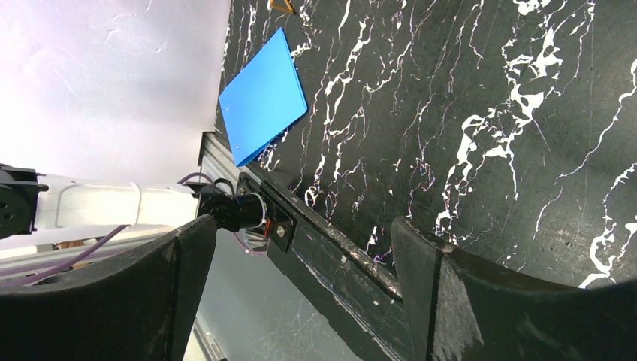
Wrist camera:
The distance between the lens and the surface at (288,251) is five hundred seventy-eight millimetres.
The distance between the lens and the surface at (140,235) is seven hundred eighty-three millimetres.
The distance between the lens and the surface at (136,56) is six hundred thirty-four millimetres.
The distance between the lens and the surface at (94,313) is sixty-seven millimetres.
The distance between the lens and the surface at (355,116) is four hundred thirty-nine millimetres.
The distance between the lens and the surface at (593,159) is two hundred fifty-six millimetres.
The distance from the camera to the surface at (460,244) is three hundred forty-three millimetres.
